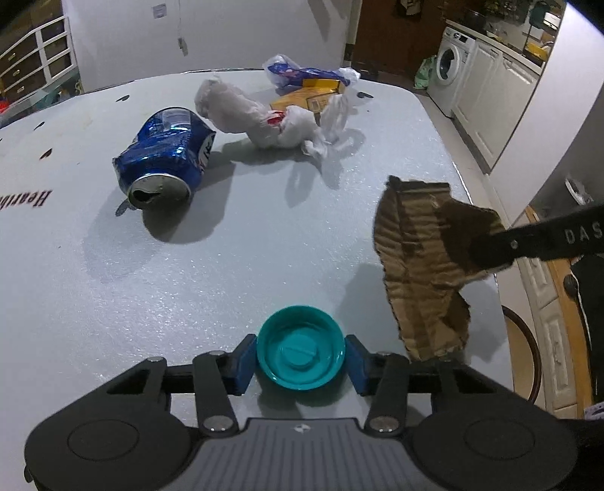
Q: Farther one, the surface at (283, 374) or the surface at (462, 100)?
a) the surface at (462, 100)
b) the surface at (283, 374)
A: a
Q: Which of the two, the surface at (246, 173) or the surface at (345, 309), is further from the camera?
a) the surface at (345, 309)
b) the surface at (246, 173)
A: b
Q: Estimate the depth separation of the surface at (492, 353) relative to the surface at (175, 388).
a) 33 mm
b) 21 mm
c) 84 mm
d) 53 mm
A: c
